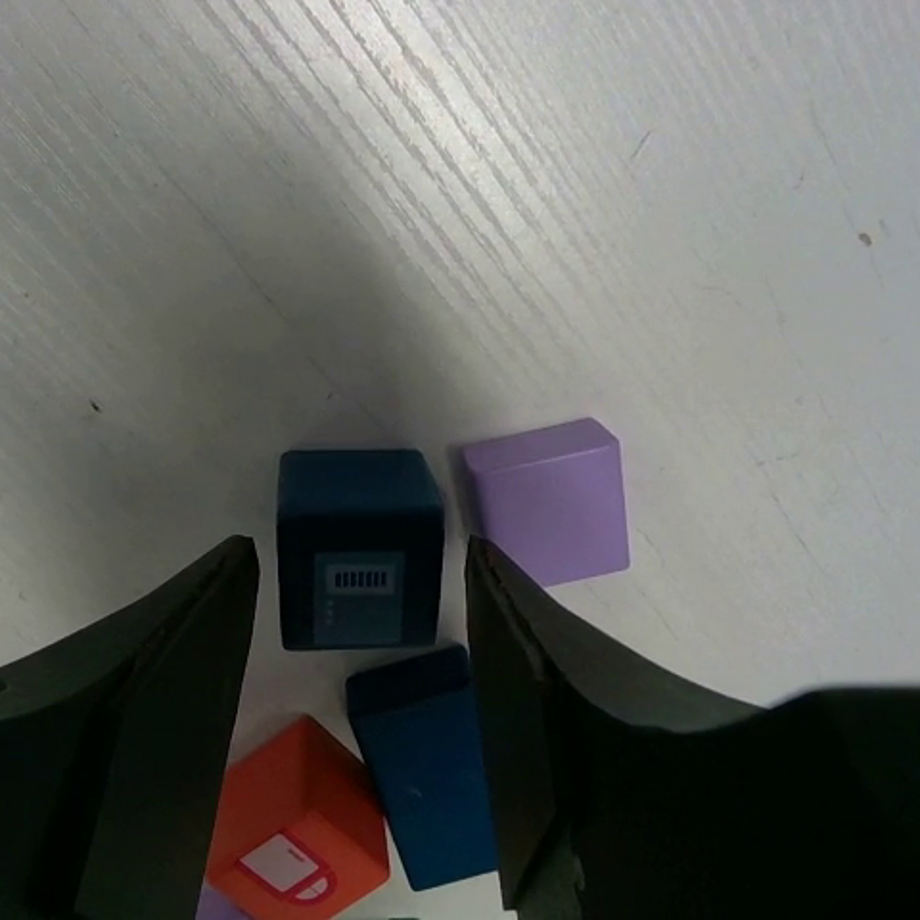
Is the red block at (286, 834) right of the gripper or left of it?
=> left
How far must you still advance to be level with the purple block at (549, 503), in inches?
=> 0.3 inches
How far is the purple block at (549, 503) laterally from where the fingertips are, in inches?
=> right 1.5 inches
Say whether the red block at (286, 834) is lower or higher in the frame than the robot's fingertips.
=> lower
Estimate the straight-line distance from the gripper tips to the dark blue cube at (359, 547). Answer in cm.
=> 1.8 centimeters
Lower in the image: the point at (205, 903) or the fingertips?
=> the point at (205, 903)
